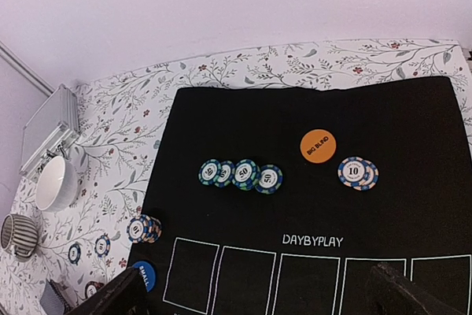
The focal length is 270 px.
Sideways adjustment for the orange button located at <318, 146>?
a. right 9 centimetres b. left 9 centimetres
a

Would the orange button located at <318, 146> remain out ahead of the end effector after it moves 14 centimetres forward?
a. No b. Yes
b

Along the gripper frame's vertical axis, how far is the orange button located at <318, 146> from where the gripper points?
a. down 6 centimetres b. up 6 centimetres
a

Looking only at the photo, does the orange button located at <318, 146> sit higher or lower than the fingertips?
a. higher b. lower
a

